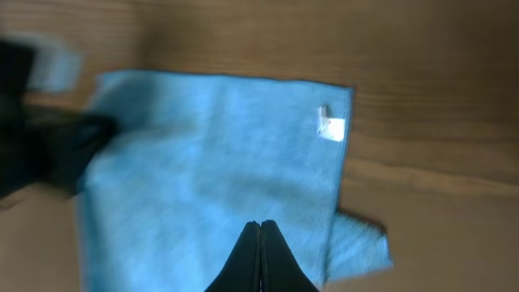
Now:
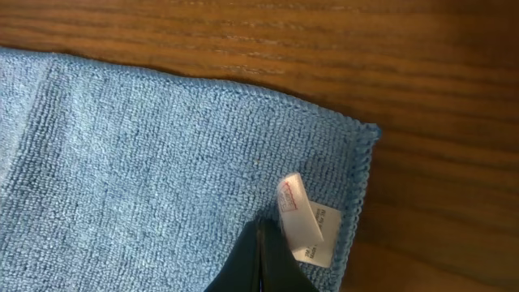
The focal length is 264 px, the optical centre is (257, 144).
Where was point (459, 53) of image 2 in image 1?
[375, 64]
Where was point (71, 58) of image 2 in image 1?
[228, 76]
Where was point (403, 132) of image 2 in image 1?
[361, 91]
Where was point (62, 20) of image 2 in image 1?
[221, 62]
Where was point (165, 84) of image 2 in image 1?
[270, 83]
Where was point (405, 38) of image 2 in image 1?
[358, 61]
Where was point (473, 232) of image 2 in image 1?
[387, 121]
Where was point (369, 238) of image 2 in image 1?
[354, 129]
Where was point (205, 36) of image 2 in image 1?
[285, 65]
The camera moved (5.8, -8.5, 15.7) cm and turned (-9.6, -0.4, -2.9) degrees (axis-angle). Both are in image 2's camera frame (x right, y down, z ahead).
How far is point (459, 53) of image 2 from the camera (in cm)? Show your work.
In image 1: (375, 64)
Lens distortion: small
With the camera's turn undone = (375, 64) rotated by (9.6, 0.4, 2.9) degrees = (391, 19)
Parallax in x = 391 − 459 = -68 px
Pixels from centre = 391 − 257 = 134 px
Depth = (focal length × move right − pixels from centre × move ahead) ÷ parallax = (264 × 5.8 − 134 × 15.7) ÷ (-68) = (1531.2 − 2103.8) ÷ (-68) = -572.6 ÷ (-68) = 8.4 cm
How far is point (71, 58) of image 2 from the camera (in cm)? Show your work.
In image 1: (228, 76)
Lens distortion: small
With the camera's turn undone = (228, 76) rotated by (9.6, 0.4, 2.9) degrees = (233, 25)
Parallax in x = 233 − 71 = 162 px
Pixels from centre = 233 − 257 = -24 px
Depth = (focal length × move right − pixels from centre × move ahead) ÷ parallax = (264 × 5.8 − (-24) × 15.7) ÷ 162 = (1531.2 − (-376.8)) ÷ 162 = 1908 ÷ 162 = 11.8 cm
